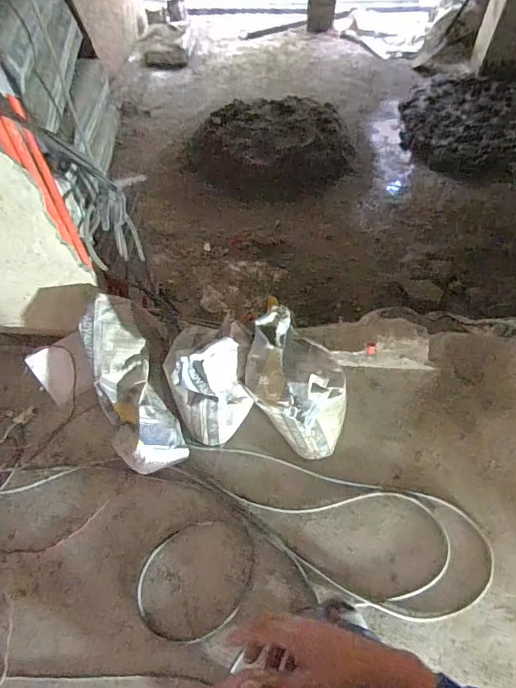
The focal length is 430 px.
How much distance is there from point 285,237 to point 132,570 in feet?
6.854

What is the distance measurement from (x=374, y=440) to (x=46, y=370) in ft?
3.919

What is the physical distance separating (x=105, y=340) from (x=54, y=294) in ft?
0.955

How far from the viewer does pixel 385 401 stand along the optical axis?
1.574m

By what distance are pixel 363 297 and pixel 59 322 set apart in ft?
5.419

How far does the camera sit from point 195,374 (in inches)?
50.79

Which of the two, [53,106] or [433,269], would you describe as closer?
[53,106]

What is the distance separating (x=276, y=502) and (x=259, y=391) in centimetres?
41.2

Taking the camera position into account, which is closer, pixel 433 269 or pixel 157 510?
pixel 157 510

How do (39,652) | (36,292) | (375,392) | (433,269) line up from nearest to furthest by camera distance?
(39,652)
(36,292)
(375,392)
(433,269)

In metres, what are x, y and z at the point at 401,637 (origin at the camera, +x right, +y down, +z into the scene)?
(0.412, 0.847, 1.174)

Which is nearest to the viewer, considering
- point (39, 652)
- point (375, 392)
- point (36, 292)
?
point (39, 652)

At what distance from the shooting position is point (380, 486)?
1.440 m

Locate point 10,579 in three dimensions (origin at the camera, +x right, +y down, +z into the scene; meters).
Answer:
(-0.762, 0.725, 1.232)

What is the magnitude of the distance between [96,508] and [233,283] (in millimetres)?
1448

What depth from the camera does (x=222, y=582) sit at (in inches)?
49.91

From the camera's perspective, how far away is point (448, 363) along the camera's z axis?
5.455ft

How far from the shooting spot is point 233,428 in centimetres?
144.2

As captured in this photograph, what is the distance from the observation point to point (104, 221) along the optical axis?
1371 mm

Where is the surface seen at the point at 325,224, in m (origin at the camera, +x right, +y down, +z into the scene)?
(0.419, -0.730, 2.827)

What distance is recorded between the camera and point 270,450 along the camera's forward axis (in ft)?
4.921

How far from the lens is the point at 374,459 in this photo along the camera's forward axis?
4.869 feet

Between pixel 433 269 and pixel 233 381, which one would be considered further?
pixel 433 269
